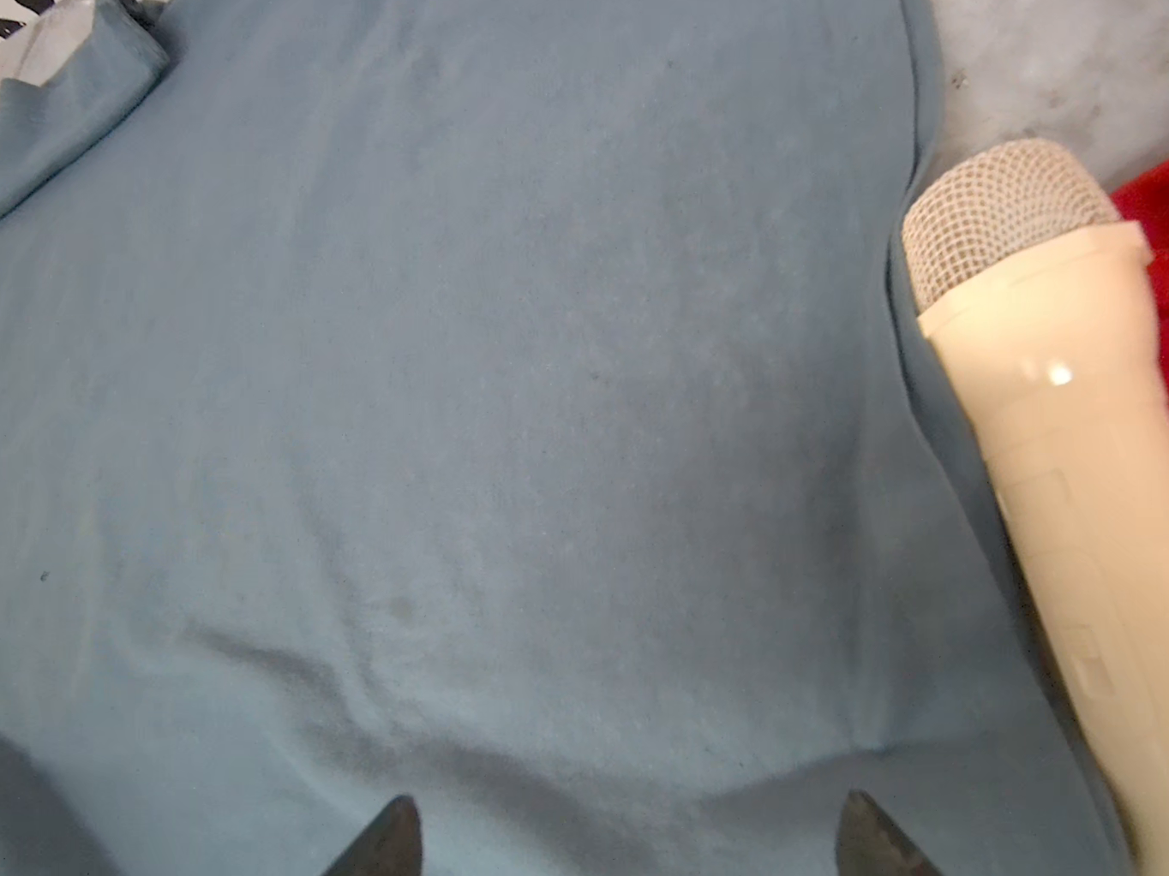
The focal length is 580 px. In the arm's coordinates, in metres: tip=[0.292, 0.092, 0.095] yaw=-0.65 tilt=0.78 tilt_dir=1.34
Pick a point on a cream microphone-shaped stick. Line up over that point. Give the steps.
Cream microphone-shaped stick: pixel (1067, 521)
Going straight down, the gripper lands at: (728, 744)
Error right in the picture ≈ 0.080 m
Error up in the picture ≈ 0.050 m
Picture right, in the arm's axes = (cos(yaw), sin(yaw)) = (cos(-0.65), sin(-0.65)) = (0.796, -0.605)
Picture up, in the arm's axes = (-sin(yaw), cos(yaw)) = (0.605, 0.796)
Move = error right * picture right + error up * picture up = 0.080 * (0.796, -0.605) + 0.050 * (0.605, 0.796) = (0.094, -0.009) m
New position = tip + move = (0.292, 0.092) + (0.094, -0.009) = (0.386, 0.083) m
Length of the move = sqrt(0.094^2 + (-0.009)^2) = 0.094 m
Lined up to begin with (within 0.02 m)? 0.094 >= 0.02, so no
